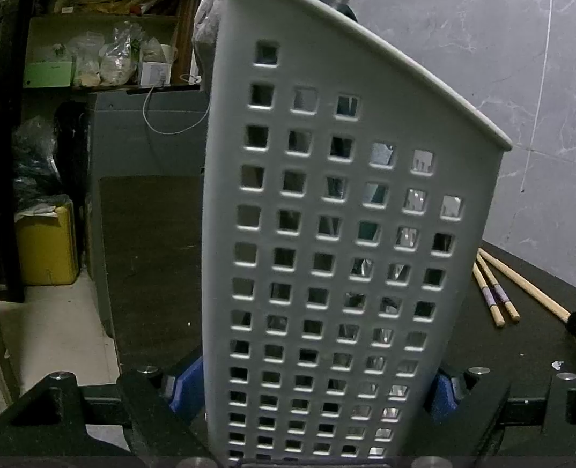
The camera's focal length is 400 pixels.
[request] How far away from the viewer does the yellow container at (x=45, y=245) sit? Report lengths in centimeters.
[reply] 149.8 centimeters
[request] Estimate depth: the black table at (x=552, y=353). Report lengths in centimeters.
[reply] 26.9 centimeters
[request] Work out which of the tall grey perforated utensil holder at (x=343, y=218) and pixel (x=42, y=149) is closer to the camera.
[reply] The tall grey perforated utensil holder at (x=343, y=218)
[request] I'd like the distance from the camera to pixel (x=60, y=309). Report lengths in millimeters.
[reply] 1454 millimeters
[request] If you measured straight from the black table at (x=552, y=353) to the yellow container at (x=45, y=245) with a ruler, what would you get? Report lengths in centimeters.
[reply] 173.7 centimeters
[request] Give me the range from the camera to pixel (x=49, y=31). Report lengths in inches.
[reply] 60.9 inches
